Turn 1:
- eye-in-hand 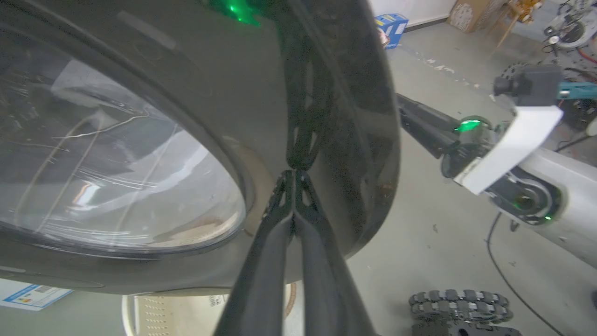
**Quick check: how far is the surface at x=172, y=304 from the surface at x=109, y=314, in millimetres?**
133 mm.

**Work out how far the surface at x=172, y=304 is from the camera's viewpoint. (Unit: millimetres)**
493 mm.

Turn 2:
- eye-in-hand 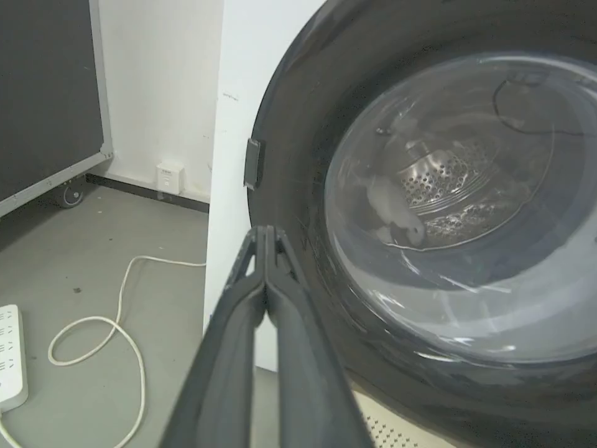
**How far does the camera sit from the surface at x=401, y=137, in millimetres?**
389 mm.

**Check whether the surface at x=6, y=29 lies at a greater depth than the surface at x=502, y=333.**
Yep.

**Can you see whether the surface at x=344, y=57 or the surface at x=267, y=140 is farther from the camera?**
The surface at x=267, y=140.

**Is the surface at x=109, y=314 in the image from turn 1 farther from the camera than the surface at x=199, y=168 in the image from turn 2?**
Nope.

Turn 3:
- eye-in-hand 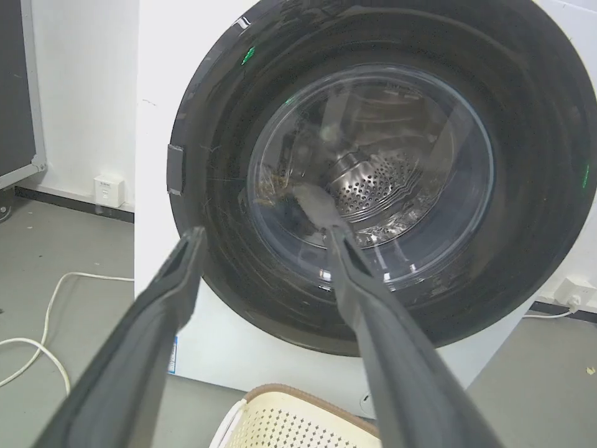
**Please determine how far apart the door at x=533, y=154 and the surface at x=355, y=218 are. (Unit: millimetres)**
221 mm.

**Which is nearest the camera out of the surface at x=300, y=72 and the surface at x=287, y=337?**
The surface at x=300, y=72.

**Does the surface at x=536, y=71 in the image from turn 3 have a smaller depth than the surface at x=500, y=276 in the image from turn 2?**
Yep.

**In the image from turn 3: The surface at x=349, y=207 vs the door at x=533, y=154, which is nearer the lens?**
The door at x=533, y=154.

